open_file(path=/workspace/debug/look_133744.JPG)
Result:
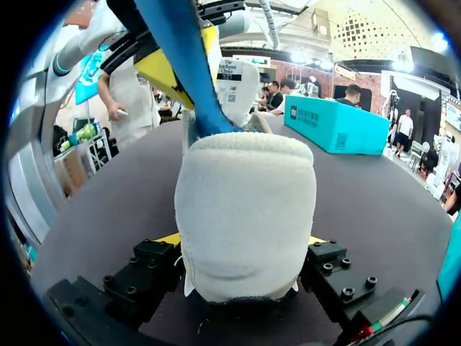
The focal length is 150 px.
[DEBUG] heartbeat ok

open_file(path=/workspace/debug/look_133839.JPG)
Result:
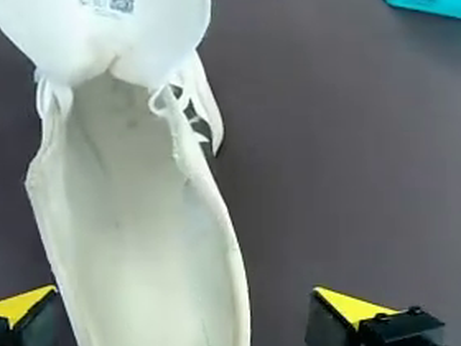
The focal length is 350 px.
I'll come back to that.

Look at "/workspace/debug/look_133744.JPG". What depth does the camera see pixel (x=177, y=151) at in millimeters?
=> Estimated at 362 millimeters.
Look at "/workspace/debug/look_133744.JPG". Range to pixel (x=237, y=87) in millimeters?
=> Estimated at 139 millimeters.
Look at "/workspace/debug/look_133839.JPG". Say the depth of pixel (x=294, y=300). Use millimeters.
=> I'd estimate 221 millimeters.
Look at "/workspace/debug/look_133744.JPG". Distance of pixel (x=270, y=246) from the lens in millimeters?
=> It's about 53 millimeters away.
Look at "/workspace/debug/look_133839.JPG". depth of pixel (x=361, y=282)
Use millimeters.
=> Close to 232 millimeters.
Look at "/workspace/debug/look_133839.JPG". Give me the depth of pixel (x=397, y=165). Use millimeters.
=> Estimated at 261 millimeters.
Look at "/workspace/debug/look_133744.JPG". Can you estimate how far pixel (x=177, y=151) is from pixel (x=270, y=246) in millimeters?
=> Roughly 366 millimeters.
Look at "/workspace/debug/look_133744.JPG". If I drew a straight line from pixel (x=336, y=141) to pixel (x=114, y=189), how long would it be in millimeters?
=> Approximately 525 millimeters.
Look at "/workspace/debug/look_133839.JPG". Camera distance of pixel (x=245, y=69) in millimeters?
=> Roughly 260 millimeters from the viewpoint.
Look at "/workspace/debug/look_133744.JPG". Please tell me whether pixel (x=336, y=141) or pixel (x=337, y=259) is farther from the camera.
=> My answer is pixel (x=336, y=141).
